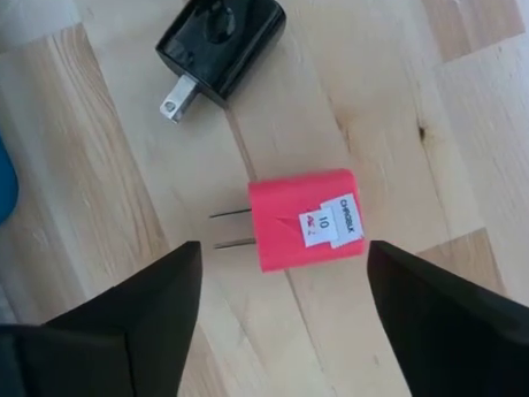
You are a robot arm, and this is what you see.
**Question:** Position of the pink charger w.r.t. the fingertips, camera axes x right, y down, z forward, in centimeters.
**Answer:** (0.9, -0.6, 2.1)

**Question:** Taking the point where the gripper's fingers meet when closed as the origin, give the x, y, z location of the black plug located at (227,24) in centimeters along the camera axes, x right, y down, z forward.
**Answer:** (-1.9, -7.7, 1.8)

